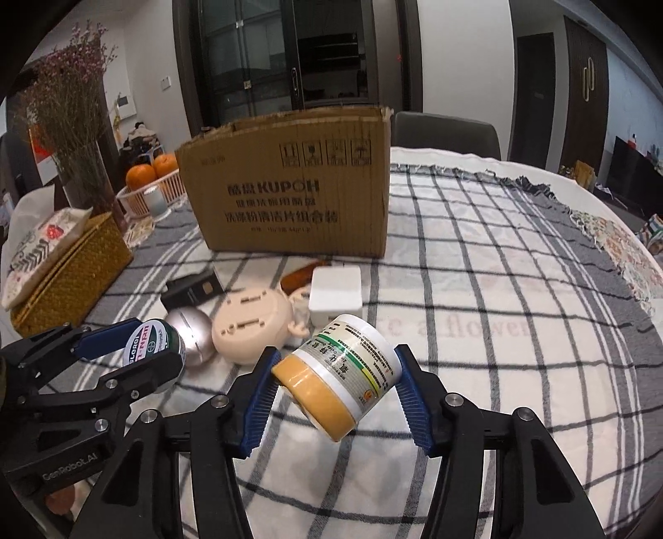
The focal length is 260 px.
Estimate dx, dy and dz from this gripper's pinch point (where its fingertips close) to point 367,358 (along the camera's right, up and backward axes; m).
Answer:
(0.010, 0.010, 0.041)

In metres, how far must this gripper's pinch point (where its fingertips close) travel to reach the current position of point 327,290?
0.10

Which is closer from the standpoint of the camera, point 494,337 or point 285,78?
point 494,337

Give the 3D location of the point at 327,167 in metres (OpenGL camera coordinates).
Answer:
(-0.007, 0.104, -0.210)

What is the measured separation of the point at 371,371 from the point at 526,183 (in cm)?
62.6

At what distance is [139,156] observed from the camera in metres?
1.26

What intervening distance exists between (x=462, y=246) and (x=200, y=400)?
32.1cm

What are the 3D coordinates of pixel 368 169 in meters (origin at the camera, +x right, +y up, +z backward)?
(0.029, 0.101, -0.204)

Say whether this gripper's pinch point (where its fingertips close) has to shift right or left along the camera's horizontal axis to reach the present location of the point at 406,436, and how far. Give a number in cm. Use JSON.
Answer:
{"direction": "right", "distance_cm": 4.6}

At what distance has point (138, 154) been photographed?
1261 millimetres

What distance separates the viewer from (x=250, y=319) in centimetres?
18.5

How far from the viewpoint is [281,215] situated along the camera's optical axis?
256 millimetres

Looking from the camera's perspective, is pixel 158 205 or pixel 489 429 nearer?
pixel 489 429

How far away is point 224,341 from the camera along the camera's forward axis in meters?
0.18

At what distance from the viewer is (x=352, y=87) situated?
107.19 inches

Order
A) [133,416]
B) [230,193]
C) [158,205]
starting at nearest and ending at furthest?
1. [133,416]
2. [230,193]
3. [158,205]

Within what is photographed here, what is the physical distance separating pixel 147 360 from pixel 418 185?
47.1 cm

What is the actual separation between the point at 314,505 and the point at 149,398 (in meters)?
0.17

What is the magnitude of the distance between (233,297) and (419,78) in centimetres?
153.5

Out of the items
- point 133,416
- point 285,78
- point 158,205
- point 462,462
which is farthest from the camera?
point 285,78

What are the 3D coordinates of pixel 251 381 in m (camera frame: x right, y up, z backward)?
(-0.031, -0.036, -0.088)

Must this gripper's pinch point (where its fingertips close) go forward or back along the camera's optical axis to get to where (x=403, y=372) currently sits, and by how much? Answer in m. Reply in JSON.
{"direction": "back", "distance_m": 0.030}

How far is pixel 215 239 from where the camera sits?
11.82 inches

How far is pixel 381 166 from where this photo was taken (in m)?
0.20

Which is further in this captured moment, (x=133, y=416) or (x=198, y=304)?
(x=198, y=304)

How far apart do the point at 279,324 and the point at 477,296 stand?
18.8 cm

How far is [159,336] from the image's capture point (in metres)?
0.13
